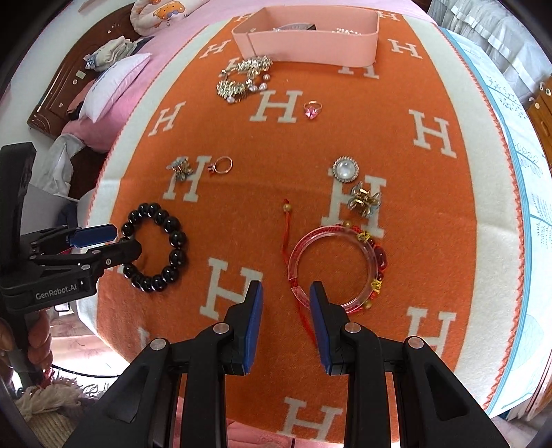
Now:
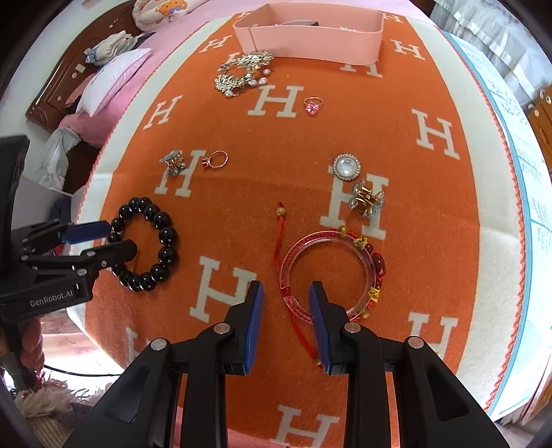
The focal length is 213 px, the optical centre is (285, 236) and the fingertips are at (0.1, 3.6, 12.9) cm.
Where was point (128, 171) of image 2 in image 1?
[136, 177]
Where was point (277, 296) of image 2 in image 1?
[282, 294]
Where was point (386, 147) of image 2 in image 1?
[383, 149]
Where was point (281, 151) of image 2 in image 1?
[283, 156]
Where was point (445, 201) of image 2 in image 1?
[442, 199]
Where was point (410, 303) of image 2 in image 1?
[408, 298]
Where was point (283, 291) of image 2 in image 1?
[291, 282]
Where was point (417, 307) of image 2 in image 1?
[415, 302]
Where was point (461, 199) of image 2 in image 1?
[458, 197]
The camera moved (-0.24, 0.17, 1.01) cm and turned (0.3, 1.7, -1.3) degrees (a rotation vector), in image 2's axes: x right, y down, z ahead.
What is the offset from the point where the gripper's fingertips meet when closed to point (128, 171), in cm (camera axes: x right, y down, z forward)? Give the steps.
Match in image 1: (136, 177)
Lens distortion: too large to triangulate
Estimated depth ≈ 20.8 cm
Right of the camera ≈ -20.1 cm
Down from the camera ≈ -8.5 cm
From the fingertips = (right, down, depth) − fingertips = (-20.1, -8.5, 20.8) − (0.1, 3.6, 12.9) = (-20.2, -12.1, 7.9) cm
Would the fingertips close on that exact spot? no
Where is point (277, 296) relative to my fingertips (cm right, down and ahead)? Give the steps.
Match in image 1: (282, 294)
Lens distortion: small
Corrected for the turn = (282, 294) rotated by (-0.3, -1.7, 1.3) degrees = (274, 295)
Shift in x = 274 − 277 = -3 px, too small to triangulate
Estimated depth ≈ 15.0 cm
Right of the camera = (x − centre x) × depth / focal length = (277 − 285) × 15.0 / 213 = -0.6 cm
Down from the camera = (y − centre y) × depth / focal length = (296 − 236) × 15.0 / 213 = 4.2 cm
From the fingertips = (right, down, depth) − fingertips = (-0.6, 4.2, 15.0) − (0.1, 3.6, 12.9) = (-0.7, 0.6, 2.1) cm
Would the fingertips close on that exact spot? no
